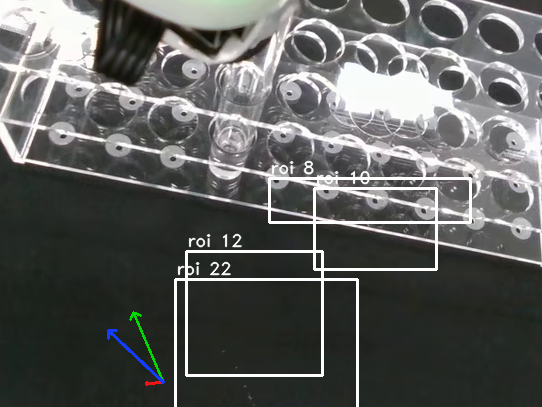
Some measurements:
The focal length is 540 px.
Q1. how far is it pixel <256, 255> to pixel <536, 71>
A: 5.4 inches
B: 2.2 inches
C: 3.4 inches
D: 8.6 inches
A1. A

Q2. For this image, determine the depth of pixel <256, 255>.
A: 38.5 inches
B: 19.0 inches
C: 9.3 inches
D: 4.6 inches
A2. C

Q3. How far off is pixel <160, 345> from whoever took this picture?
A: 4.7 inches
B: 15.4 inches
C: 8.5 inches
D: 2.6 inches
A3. C

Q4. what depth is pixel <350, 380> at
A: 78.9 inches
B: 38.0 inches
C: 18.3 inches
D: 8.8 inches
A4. D

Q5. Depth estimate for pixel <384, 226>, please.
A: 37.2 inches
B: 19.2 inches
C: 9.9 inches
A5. C

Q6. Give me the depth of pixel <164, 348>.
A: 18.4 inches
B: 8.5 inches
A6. B

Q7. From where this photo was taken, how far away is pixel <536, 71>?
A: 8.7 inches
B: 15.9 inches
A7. A

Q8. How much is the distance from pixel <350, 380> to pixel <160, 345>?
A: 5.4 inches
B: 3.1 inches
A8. B

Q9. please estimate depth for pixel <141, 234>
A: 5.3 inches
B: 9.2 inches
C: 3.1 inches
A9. B

